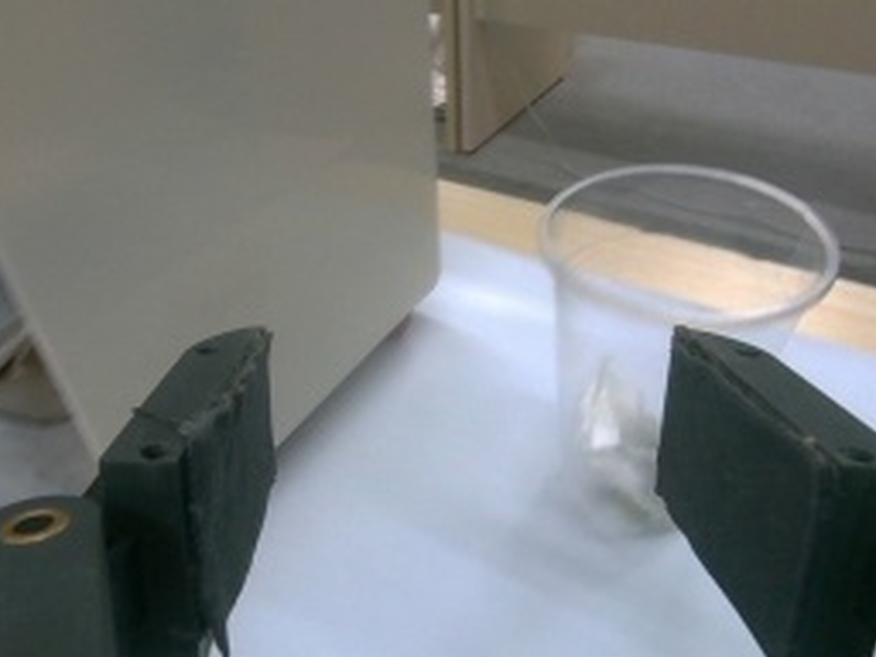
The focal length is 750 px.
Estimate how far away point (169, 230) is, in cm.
17.0
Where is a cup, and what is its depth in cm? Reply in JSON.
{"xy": [689, 248], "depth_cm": 21.0}
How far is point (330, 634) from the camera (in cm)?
21.0
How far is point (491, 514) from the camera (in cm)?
23.8
